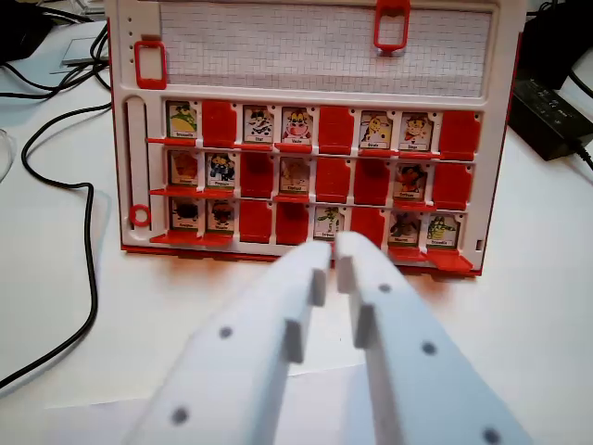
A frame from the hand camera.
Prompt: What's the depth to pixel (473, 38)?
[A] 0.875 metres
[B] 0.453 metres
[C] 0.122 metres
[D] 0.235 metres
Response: D

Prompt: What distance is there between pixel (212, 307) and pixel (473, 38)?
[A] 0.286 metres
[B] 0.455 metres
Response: A

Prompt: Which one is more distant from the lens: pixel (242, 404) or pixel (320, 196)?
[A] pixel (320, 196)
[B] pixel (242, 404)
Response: A

